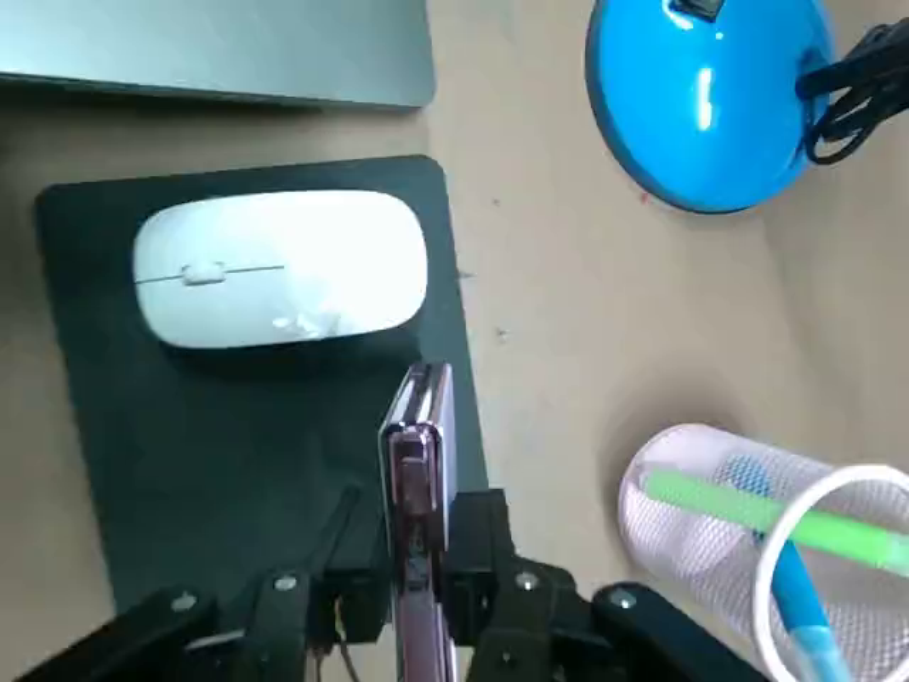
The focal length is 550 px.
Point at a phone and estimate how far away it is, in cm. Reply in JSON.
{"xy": [418, 451], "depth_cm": 11.6}
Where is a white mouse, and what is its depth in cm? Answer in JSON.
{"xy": [283, 266], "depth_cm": 20.9}
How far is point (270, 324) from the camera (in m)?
0.210
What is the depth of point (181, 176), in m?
0.221
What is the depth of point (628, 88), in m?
0.259
